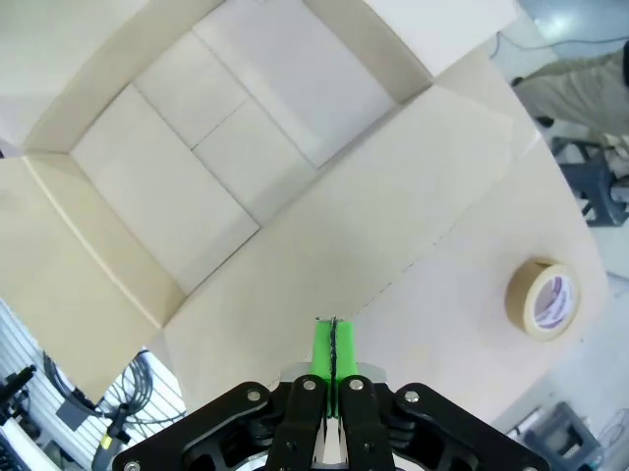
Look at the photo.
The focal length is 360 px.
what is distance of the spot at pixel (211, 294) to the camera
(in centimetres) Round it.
30 cm
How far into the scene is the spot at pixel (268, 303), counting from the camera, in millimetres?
259 mm
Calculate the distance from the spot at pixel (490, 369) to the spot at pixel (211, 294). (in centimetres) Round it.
42 cm
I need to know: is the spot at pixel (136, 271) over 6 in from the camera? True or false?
true
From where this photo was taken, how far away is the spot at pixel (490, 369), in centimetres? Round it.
47 cm
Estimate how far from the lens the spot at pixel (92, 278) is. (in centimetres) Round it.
28 cm
